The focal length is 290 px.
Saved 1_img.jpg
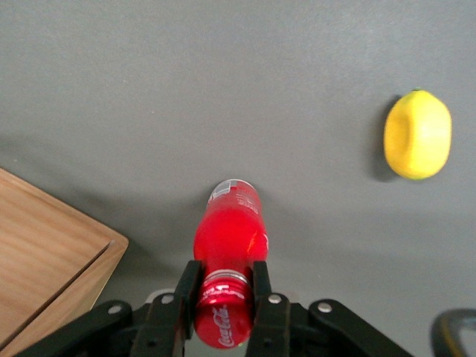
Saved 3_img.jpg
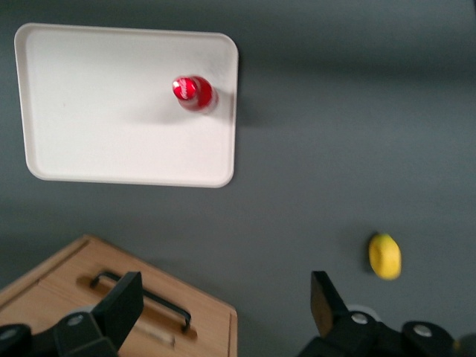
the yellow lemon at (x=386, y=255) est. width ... 61 mm.
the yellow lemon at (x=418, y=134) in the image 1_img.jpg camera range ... 257 mm.
